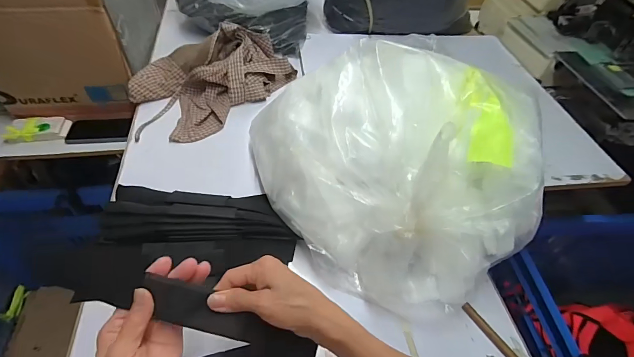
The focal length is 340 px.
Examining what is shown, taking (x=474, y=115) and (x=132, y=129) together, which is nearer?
(x=474, y=115)

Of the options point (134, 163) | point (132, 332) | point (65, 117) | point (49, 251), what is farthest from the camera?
point (49, 251)

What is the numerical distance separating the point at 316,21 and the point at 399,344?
0.942 meters

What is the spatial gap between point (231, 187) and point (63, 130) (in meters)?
0.478

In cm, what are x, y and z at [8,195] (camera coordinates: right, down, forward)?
(-82.9, 4.6, 92.8)

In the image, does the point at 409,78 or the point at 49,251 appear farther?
the point at 49,251

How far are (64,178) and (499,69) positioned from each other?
126.1cm

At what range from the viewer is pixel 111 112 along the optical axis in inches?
32.85

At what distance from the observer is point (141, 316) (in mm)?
309

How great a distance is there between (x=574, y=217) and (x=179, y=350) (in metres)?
1.610

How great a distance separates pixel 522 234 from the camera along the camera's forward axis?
469 mm

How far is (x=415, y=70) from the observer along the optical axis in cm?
49.9

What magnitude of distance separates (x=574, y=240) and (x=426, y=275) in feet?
4.177

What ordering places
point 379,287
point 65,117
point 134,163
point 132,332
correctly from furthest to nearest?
point 65,117, point 134,163, point 379,287, point 132,332

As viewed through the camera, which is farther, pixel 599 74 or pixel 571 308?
pixel 571 308

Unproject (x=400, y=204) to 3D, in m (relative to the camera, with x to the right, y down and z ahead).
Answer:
(0.110, 0.035, 0.458)

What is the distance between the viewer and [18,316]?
1.124 metres

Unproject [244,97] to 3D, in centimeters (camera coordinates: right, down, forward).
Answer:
(-16.6, -18.4, 78.9)

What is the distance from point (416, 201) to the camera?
452mm

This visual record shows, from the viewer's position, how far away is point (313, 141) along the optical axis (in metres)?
0.504

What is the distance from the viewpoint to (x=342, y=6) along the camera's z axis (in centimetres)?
99.8

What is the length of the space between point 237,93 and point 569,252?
147.3 cm

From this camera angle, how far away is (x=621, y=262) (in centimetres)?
126.1
